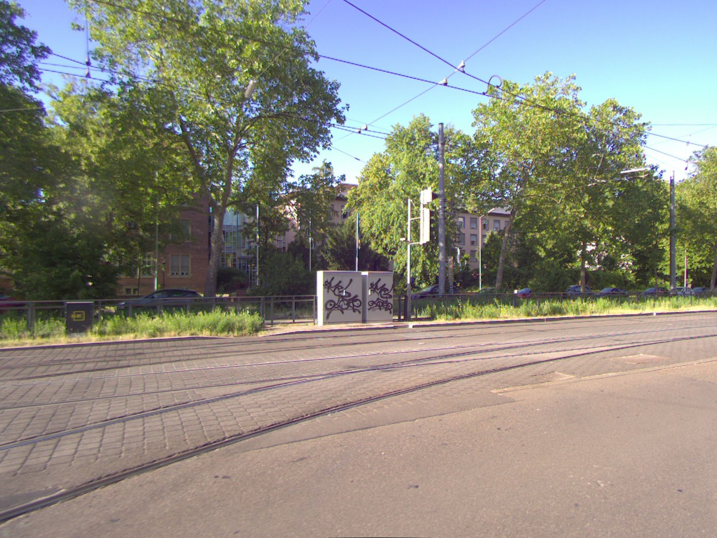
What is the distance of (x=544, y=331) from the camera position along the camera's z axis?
1183 cm

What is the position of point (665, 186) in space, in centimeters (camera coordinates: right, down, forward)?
(3512, -907, 4882)

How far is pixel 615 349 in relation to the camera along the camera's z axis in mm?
9001

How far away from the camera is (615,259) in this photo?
6744cm

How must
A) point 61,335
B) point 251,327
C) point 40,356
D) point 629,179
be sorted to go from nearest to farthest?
point 40,356, point 61,335, point 251,327, point 629,179

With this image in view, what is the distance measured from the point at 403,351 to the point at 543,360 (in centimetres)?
266

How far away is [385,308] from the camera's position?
49.8 ft

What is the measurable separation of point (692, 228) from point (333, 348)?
4979cm

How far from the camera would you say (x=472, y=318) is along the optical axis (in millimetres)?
15149

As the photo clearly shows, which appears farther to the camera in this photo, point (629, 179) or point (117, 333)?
point (629, 179)

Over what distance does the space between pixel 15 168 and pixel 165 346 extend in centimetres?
1375

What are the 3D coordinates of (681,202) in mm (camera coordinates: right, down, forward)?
(33751, -6645, 44487)

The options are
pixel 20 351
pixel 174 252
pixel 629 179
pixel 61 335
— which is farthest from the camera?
pixel 174 252

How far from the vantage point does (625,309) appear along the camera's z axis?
61.7 ft

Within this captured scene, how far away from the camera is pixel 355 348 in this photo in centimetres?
917

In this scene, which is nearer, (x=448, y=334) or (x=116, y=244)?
(x=448, y=334)

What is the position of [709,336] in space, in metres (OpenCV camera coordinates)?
(8.84, 1.63, 10.66)

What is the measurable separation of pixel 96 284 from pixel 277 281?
7.96 metres

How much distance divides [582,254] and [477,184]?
978 cm

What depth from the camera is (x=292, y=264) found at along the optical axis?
2381cm

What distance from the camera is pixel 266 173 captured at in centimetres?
2329

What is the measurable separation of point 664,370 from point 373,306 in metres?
9.20

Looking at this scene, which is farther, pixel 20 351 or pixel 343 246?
pixel 343 246
